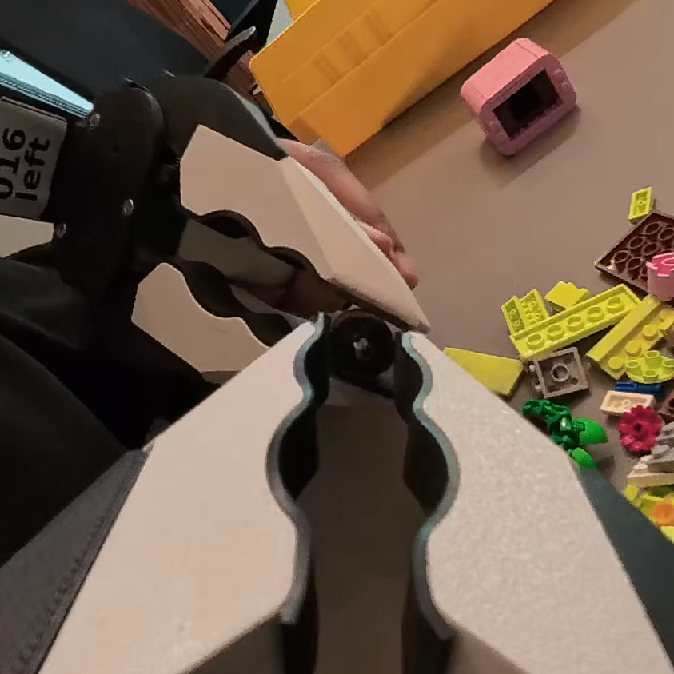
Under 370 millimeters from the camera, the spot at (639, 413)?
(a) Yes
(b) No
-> a
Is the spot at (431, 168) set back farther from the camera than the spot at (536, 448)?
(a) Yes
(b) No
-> a
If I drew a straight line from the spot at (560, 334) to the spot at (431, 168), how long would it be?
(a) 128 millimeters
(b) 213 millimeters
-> b
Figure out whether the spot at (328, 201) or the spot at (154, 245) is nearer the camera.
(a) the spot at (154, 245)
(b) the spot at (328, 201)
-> b
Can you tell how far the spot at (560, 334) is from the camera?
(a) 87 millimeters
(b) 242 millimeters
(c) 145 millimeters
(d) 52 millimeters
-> b
